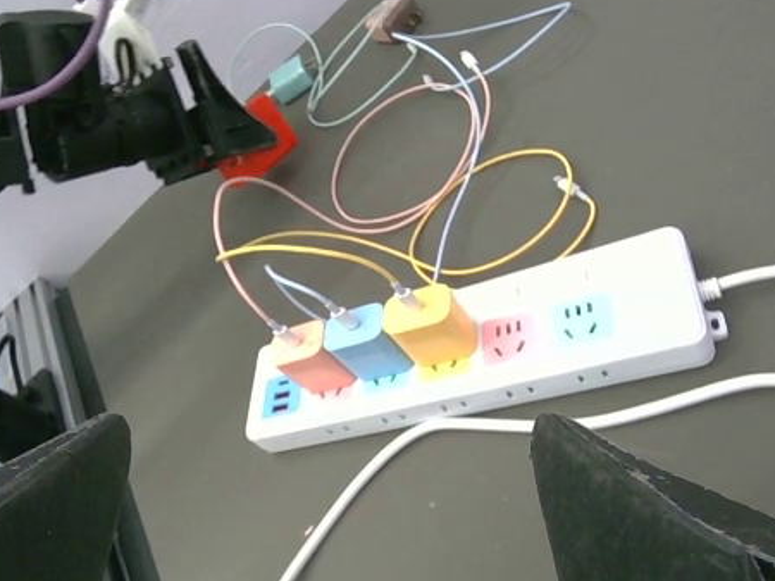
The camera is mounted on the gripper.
- If the yellow plug near (433, 331) were moved slightly leftward in the frame, would it get farther from the orange plug near (314, 356) in the image?
= no
- A curtain drawn sideways across the camera's view hides the white power strip sooner than the blue plug near (364, 349). Was it drawn from the left or right?
= right
- If someone looked at this image through the back of the sheet, on which side of the blue plug near (364, 349) would they see the white power strip, right or left?
= left
- Sweeping the orange plug near (314, 356) closer to the yellow plug near (433, 331): fingers go on which side of the orange plug near (314, 356), right or left, in the camera view?
= left
